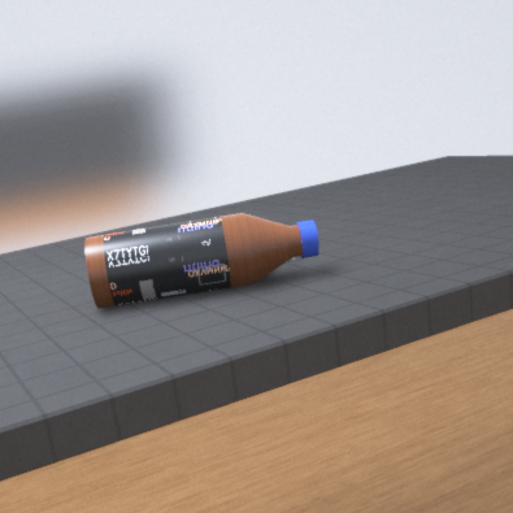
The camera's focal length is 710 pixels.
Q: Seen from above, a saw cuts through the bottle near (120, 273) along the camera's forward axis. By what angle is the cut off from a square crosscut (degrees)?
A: 7
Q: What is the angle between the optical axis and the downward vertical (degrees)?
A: 78
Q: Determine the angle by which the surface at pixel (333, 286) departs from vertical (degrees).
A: 90
